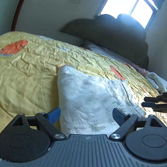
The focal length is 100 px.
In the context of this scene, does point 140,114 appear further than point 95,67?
No

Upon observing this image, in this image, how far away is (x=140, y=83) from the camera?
624 millimetres

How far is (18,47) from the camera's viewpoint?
0.32 meters

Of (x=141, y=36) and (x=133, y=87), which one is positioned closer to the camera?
(x=133, y=87)

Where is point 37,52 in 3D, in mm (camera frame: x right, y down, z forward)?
(-191, -129, 349)

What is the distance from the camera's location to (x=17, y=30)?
0.98 metres

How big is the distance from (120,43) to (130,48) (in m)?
0.26

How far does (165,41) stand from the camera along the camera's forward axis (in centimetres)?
151.5

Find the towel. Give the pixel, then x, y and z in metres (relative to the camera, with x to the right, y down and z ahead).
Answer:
(89,97), at (0.014, 0.035, 0.236)

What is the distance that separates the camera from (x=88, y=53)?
0.62 metres

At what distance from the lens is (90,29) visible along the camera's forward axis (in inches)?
47.91

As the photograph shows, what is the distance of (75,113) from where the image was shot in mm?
173

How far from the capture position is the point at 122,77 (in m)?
0.53

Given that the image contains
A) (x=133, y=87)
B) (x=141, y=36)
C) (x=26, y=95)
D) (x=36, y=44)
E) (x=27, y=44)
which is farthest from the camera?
(x=141, y=36)

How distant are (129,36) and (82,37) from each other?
833mm

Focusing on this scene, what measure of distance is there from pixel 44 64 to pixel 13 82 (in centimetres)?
13.7

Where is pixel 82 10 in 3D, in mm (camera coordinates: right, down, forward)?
(-28, -1017, 1049)

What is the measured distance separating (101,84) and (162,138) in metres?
0.25

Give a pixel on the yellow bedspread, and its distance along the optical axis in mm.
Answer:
(24, 71), 231 mm
